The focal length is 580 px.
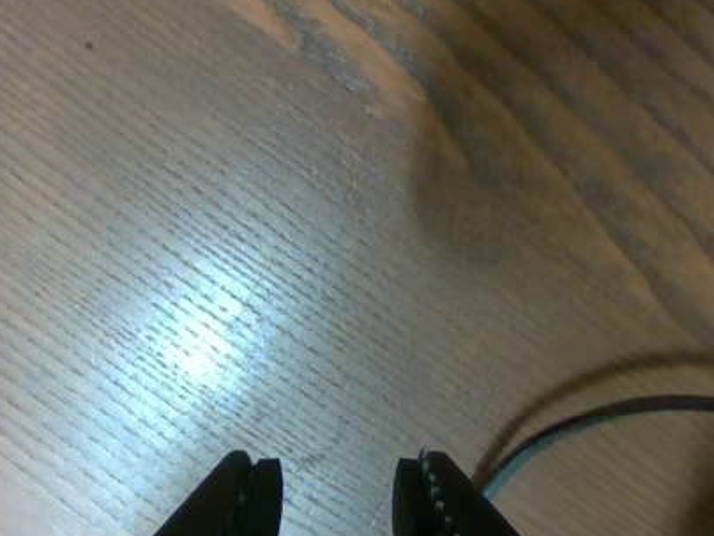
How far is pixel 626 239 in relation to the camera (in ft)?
0.573

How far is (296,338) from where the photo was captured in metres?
0.186

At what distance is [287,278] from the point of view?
182mm

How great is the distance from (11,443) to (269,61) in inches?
6.39

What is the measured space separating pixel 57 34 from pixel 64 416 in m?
0.126

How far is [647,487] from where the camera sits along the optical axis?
194mm

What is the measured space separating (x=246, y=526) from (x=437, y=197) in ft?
0.380

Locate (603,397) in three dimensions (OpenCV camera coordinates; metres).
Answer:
(0.080, 0.042, 0.187)

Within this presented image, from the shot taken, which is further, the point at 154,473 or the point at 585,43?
the point at 154,473

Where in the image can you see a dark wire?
[653, 404]

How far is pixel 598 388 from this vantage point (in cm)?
18.6

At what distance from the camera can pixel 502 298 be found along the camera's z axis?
0.180m

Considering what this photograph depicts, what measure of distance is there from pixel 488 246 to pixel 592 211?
3.2 centimetres

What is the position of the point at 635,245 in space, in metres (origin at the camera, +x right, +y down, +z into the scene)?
(0.083, -0.007, 0.175)

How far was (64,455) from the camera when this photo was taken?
20.1cm

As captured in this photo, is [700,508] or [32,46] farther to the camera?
[700,508]

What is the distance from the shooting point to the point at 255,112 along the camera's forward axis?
17.0 centimetres
